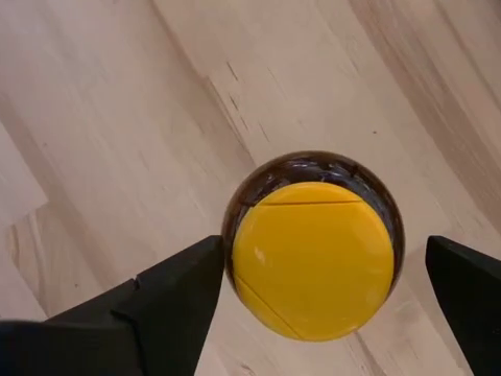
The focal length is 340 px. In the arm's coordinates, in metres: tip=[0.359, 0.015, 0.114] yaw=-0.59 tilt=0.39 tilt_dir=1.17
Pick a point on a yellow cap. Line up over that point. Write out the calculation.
Yellow cap: pixel (312, 250)
Going straight down, the gripper lands at: (328, 247)
Gap right in the picture ≈ -0.006 m
Gap up in the picture ≈ 0.001 m
Picture right, in the arm's axes = (cos(yaw), sin(yaw)) = (cos(-0.59), sin(-0.59)) = (0.831, -0.556)
Picture up, in the arm's axes = (-sin(yaw), cos(yaw)) = (0.556, 0.831)
Move = gap right × picture right + gap up × picture up = -0.006 × (0.831, -0.556) + 0.001 × (0.556, 0.831) = (-0.004, 0.004) m
Target = tip + move = (0.359, 0.015) + (-0.004, 0.004) = (0.355, 0.019) m
Distance to move = √((-0.004)² + 0.004²) = 0.006 m
Lined up before moving (within 0.02 m)? 0.006 < 0.02, so yes
